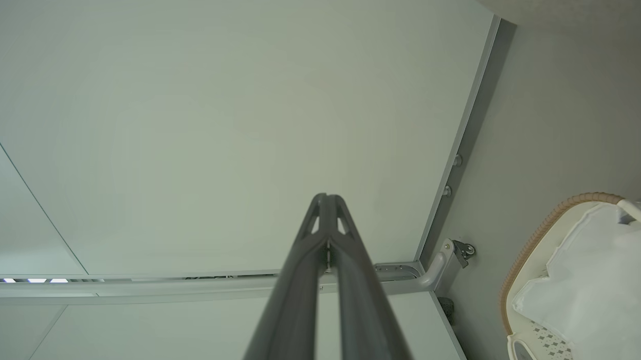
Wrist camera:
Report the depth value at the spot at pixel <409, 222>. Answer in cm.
82.6 cm

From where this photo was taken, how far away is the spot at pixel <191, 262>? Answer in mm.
808 mm

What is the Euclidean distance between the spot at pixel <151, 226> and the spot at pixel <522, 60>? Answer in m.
1.031 m

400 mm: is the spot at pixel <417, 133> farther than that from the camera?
yes

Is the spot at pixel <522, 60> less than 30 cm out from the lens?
no

